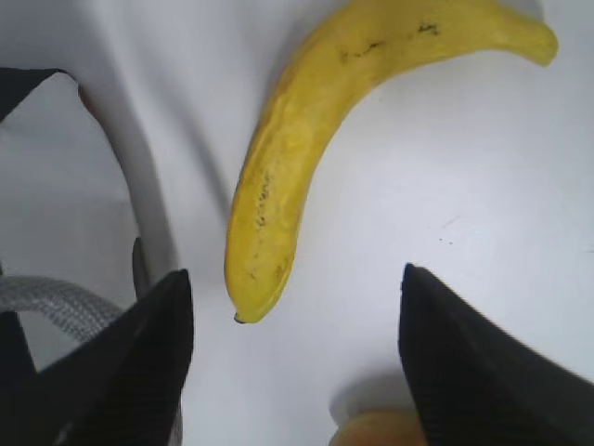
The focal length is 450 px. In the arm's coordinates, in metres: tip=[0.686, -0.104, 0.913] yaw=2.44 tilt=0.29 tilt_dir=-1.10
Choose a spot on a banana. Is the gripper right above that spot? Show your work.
Banana: pixel (374, 41)
Spot straight below the gripper: (350, 188)
Gap right in the image ≈ 0.010 m
Gap up in the image ≈ 0.067 m
Image right, in the arm's axes = (cos(yaw), sin(yaw)) = (cos(2.44), sin(2.44)) = (-0.764, 0.645)
Image up, in the arm's axes = (-sin(yaw), cos(yaw)) = (-0.645, -0.764)
Move = gap right × image right + gap up × image up = 0.010 × (-0.764, 0.645) + 0.067 × (-0.645, -0.764) = (-0.051, -0.045) m
Target = tip + move = (0.686, -0.104) + (-0.051, -0.045) = (0.635, -0.149) m
Length of the move = √((-0.051)² + (-0.045)²) = 0.068 m
Lined up (within 0.02 m)? 0.068 ≥ 0.02, so no
